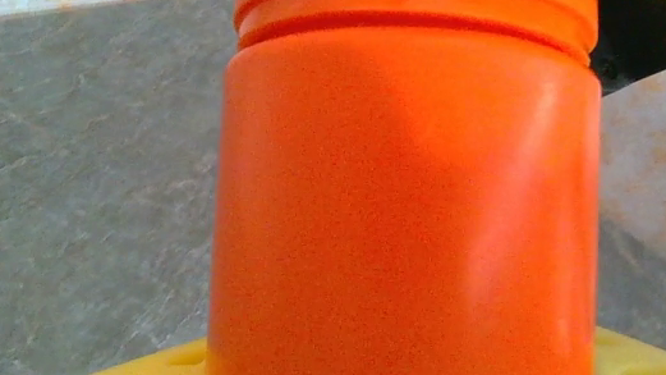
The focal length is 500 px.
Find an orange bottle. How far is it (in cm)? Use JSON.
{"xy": [403, 269], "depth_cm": 5.2}
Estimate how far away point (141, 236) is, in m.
0.331
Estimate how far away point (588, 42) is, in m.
0.063
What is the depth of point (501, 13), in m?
0.054
